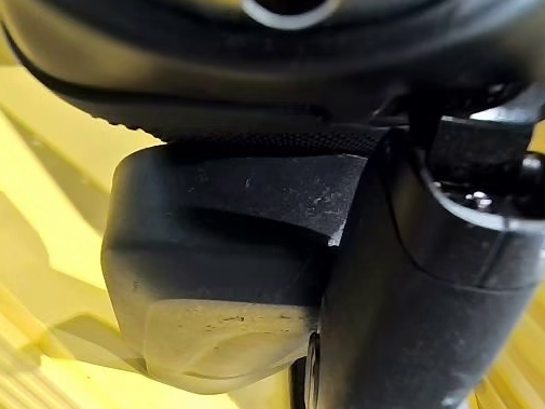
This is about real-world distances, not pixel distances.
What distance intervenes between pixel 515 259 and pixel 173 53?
0.230ft

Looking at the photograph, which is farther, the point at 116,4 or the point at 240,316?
the point at 240,316

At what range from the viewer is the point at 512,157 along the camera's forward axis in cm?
5.7

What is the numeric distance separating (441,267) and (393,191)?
0.017 meters

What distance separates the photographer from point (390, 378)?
7.6cm

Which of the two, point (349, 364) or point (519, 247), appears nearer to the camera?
point (519, 247)

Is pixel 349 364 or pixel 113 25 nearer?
pixel 113 25

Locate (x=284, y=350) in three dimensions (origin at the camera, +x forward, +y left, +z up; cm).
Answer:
(10.6, -0.4, -4.8)

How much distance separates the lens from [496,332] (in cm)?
6.6

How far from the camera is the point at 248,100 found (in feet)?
0.207

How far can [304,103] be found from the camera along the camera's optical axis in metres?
0.063

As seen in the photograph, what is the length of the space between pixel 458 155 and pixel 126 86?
0.063 metres

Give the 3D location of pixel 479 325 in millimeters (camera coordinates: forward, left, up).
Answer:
(65, -44, -26)

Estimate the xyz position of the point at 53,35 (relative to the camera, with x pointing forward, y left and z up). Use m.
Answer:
(0.057, 0.035, 0.027)

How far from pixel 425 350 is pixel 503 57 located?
0.198 ft

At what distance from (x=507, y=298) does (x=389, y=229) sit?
2.7cm

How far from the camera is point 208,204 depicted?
8.6 centimetres

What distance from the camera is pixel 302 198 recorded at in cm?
8.4

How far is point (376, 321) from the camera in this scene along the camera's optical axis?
0.072 m

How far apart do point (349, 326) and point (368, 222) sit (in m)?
0.028

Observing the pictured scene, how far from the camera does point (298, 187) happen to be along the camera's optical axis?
0.276 ft
